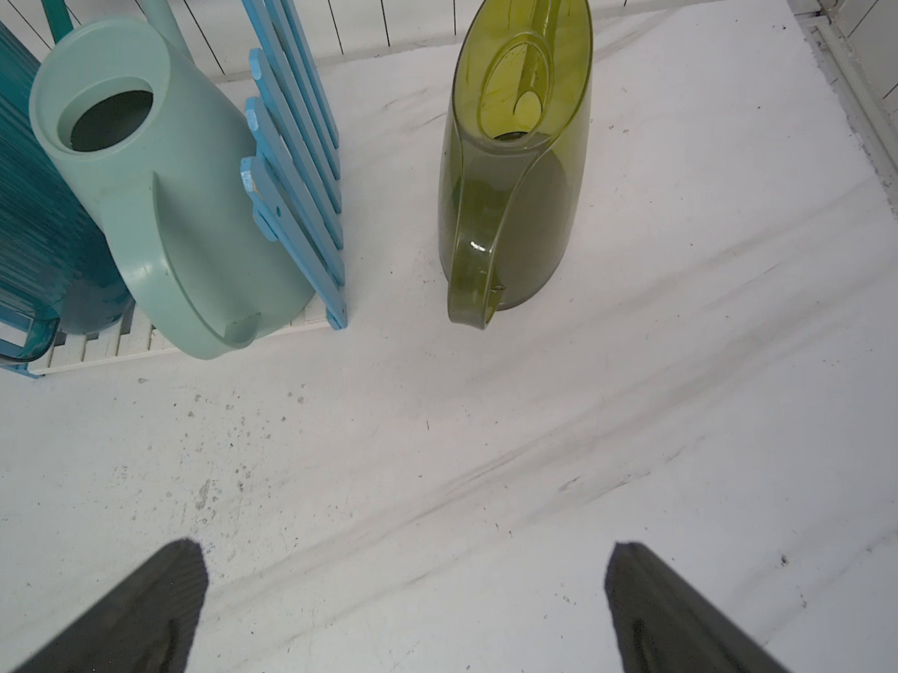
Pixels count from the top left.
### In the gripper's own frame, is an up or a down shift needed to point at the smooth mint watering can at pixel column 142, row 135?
up

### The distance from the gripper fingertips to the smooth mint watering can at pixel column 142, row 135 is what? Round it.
22 centimetres

